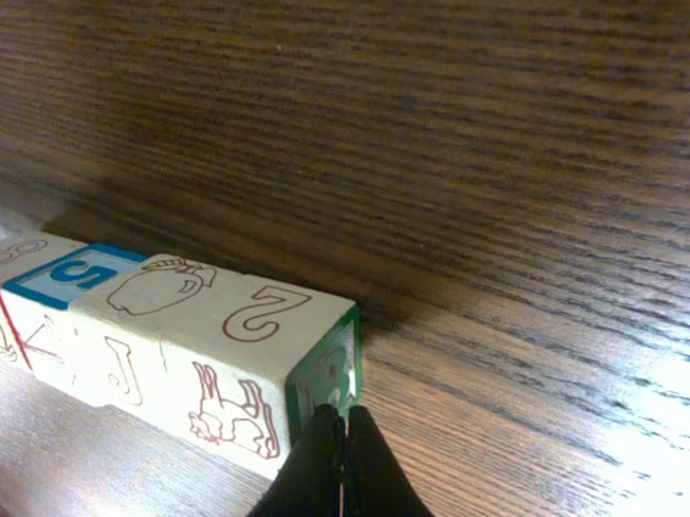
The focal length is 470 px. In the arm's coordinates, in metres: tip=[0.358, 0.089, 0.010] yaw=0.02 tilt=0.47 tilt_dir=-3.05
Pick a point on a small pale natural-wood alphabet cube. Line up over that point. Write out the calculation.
Small pale natural-wood alphabet cube: at (223, 346)
Going straight down, the gripper lands at: (373, 376)
Gap right in the picture ≈ -0.022 m
Gap up in the picture ≈ 0.017 m
Picture right, in the arm's axes = (cos(yaw), sin(yaw)) = (cos(0.02), sin(0.02)) = (1.000, 0.020)
Picture up, in the arm's axes = (-sin(yaw), cos(yaw)) = (-0.020, 1.000)
Move = gap right × picture right + gap up × picture up = -0.022 × (1.000, 0.020) + 0.017 × (-0.020, 1.000) = (-0.022, 0.017) m
Goal = tip + move = (0.358, 0.089) + (-0.022, 0.017) = (0.336, 0.106) m
Distance to move = √((-0.022)² + 0.017²) = 0.028 m
Lined up to begin with (within 0.02 m)? 0.028 ≥ 0.02, so no
